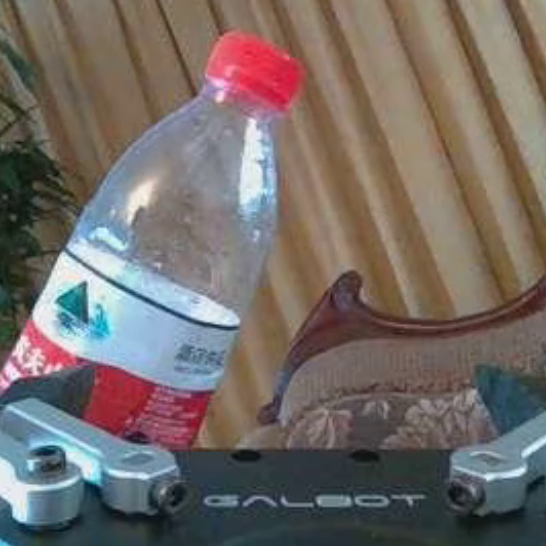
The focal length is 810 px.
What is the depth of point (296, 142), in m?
2.45
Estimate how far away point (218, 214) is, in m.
0.26
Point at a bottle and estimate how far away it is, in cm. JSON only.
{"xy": [154, 280], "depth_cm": 25.2}
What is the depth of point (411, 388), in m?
1.72
